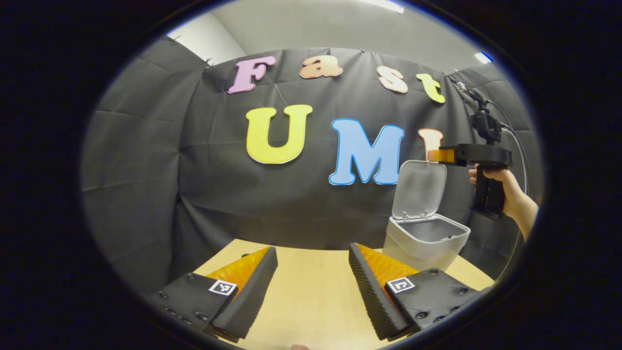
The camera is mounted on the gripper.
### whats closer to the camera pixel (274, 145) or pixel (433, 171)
The closer one is pixel (433, 171).

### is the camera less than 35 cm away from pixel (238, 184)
No.

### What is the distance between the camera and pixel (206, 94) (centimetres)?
It's about 76.9 cm away.

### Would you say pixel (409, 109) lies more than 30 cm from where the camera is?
Yes.

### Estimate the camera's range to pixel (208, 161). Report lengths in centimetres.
Close to 77.8 cm.

